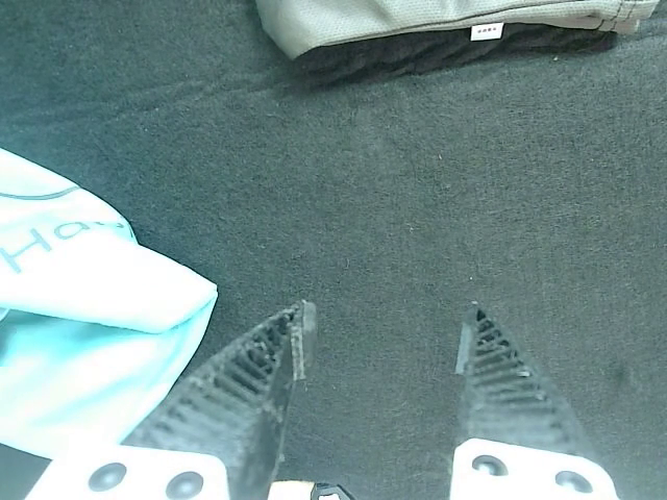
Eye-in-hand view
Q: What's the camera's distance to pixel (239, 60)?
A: Pixel (239, 60) has a depth from the camera of 0.228 meters.
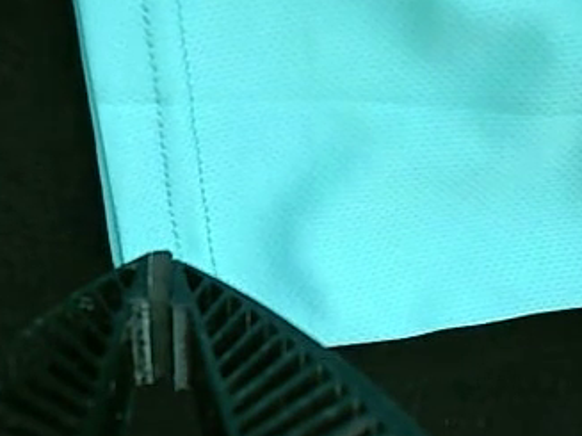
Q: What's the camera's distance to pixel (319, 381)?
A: Pixel (319, 381) has a depth from the camera of 0.103 meters.
